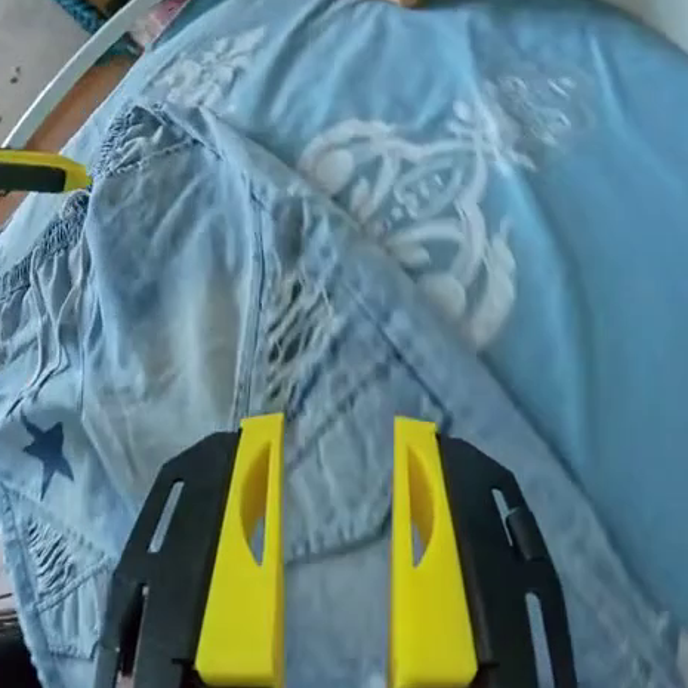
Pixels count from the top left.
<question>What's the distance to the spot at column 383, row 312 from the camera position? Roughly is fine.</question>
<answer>Approx. 26 centimetres</answer>
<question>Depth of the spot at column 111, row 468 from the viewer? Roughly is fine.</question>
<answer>Approx. 30 centimetres</answer>
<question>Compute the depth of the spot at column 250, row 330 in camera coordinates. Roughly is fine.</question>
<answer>Approx. 30 centimetres</answer>
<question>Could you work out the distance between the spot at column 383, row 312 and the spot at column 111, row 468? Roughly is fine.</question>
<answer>Approx. 25 centimetres</answer>
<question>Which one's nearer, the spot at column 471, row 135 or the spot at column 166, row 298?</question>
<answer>The spot at column 471, row 135</answer>
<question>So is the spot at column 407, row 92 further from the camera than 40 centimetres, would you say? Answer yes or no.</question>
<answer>No</answer>
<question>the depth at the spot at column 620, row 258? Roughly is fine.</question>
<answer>Approx. 22 centimetres</answer>
